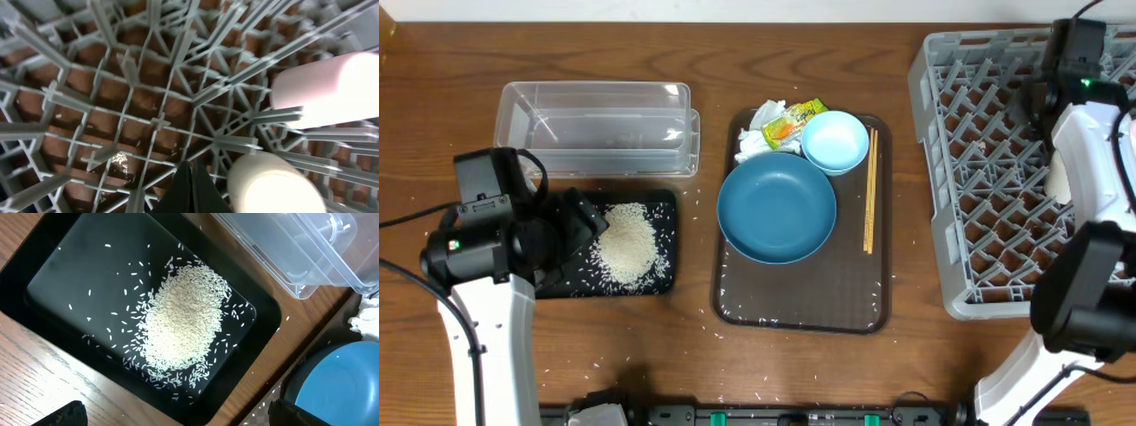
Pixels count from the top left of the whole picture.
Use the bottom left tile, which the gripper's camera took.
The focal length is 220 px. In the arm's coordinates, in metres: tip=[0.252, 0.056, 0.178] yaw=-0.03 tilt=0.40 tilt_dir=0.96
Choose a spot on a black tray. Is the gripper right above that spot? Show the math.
Black tray: at (32, 279)
Going straight down, the gripper lands at: (141, 343)
Offset right in the image ≈ -0.118 m
Offset up in the image ≈ 0.073 m
Image right, in the arm's axes = (cos(yaw), sin(yaw)) = (cos(-0.03), sin(-0.03)) = (1.000, -0.030)
Image up, in the arm's axes = (-sin(yaw), cos(yaw)) = (0.030, 1.000)
Move = offset right · image right + offset up · image up = -0.118 · (1.000, -0.030) + 0.073 · (0.030, 1.000) = (-0.116, 0.077) m
New position = tip + move = (0.252, 0.056) + (-0.116, 0.077) = (0.136, 0.133) m
Length of the move = √((-0.116)² + 0.077²) = 0.139 m
Lined up (within 0.02 m)? 0.139 ≥ 0.02, so no
